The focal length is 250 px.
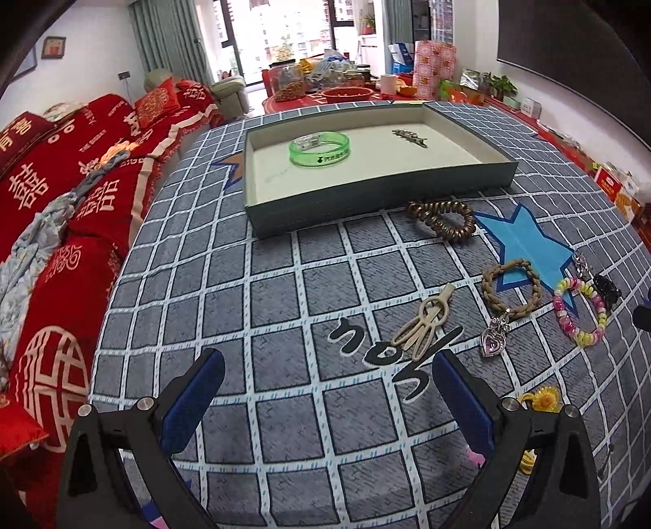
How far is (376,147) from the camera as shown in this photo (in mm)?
283

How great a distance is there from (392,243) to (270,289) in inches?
3.82

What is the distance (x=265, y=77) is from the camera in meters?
1.243

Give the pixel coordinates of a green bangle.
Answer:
(320, 149)

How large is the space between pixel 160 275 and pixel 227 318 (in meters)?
0.098

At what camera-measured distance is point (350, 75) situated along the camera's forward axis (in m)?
0.892

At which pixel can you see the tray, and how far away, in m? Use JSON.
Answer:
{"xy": [379, 195], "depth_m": 0.198}

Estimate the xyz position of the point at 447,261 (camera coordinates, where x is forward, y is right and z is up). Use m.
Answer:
(0.173, 0.089, 0.013)

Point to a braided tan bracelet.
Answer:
[512, 288]

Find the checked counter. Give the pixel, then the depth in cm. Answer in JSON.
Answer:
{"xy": [285, 309], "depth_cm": 16.3}

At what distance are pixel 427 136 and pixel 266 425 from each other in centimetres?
38.7

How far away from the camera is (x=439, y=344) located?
0.447 ft

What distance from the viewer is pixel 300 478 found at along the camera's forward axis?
10.0cm

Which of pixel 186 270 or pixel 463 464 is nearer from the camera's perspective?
pixel 463 464

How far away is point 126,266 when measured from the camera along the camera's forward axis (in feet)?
0.683

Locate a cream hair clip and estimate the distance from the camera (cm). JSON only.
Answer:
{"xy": [423, 322], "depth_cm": 14.6}

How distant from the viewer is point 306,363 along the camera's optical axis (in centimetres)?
14.0

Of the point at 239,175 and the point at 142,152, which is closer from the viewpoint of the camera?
the point at 239,175

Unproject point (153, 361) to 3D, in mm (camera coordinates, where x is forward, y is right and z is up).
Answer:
(147, -131, -62)

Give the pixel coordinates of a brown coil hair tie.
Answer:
(444, 220)

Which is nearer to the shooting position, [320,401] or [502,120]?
[320,401]

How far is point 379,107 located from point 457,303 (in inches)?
12.87

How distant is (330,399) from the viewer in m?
0.126
